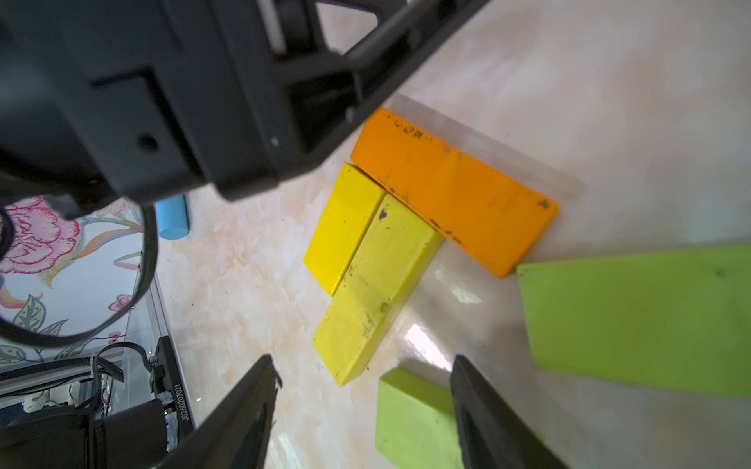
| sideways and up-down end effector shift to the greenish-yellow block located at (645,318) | Right by 68 mm; up by 40 mm |
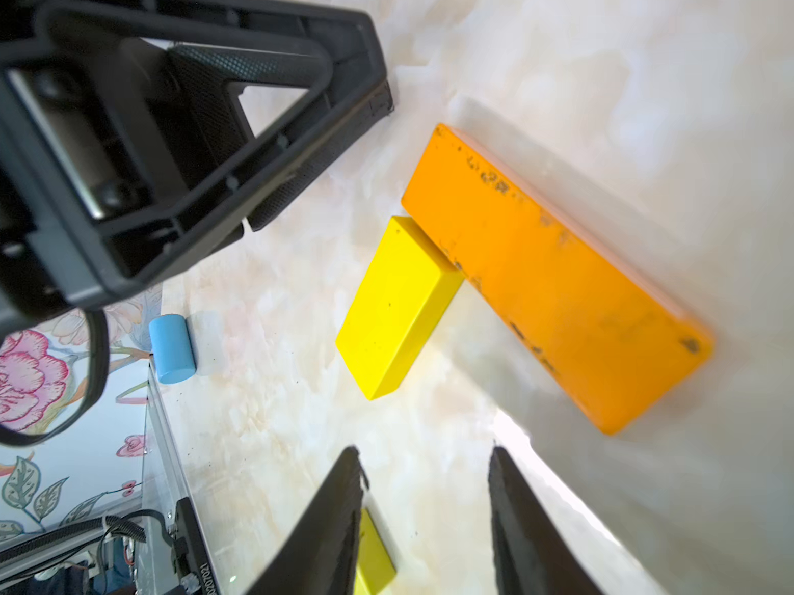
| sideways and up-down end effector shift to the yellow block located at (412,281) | Left by 7 mm; up by 38 mm |
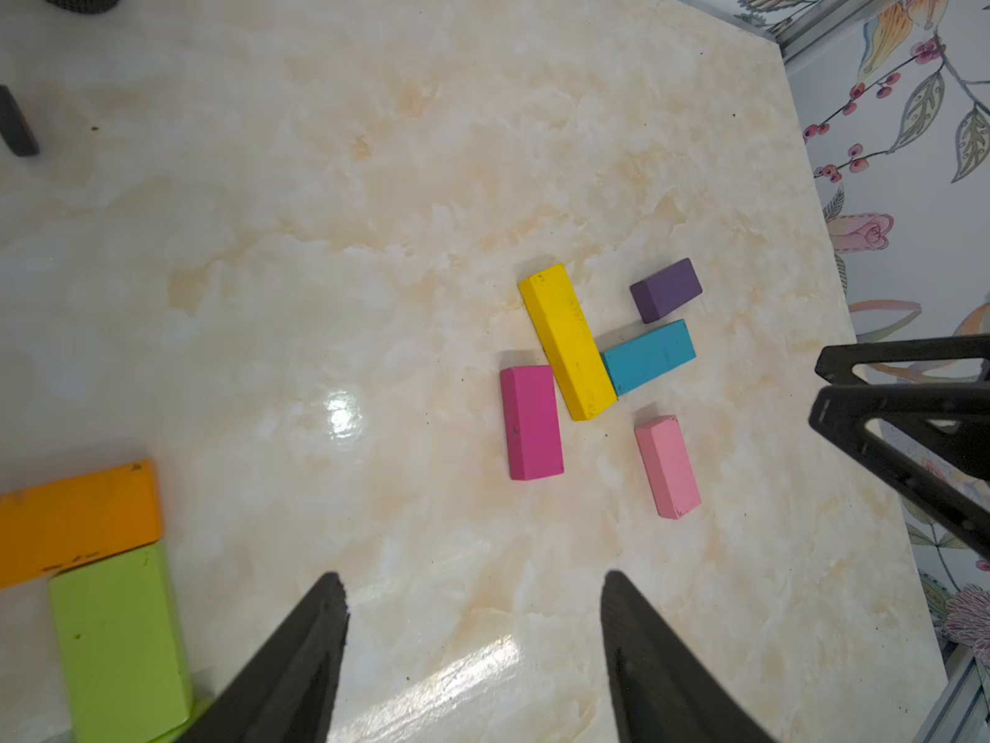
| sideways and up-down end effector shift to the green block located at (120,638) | Left by 123 mm; down by 56 mm |
